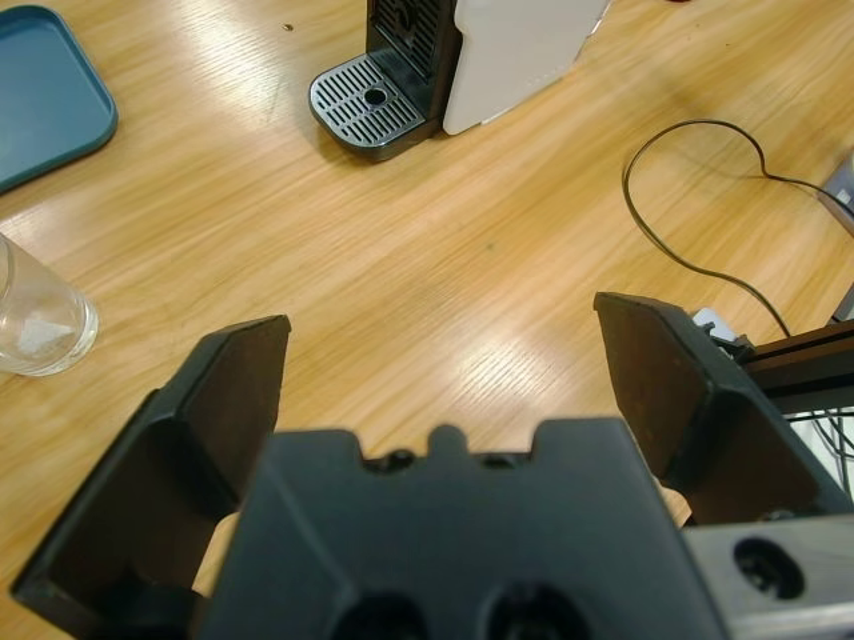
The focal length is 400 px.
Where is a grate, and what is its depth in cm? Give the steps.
Position in the image: (356, 100)
Opposite edges: (329, 71), (392, 139)
Span in the image = √((392 - 329)² + (139 - 71)²) = 93 px
Actual span ≈ 8.1 cm
Depth = focal length · actual span / span in the image = 400 · 8.1 / 93 = 34.8 cm
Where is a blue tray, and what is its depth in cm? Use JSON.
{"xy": [58, 107], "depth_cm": 30.2}
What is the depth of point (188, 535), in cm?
8.1
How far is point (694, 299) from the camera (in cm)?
38.0
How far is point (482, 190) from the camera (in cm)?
36.5
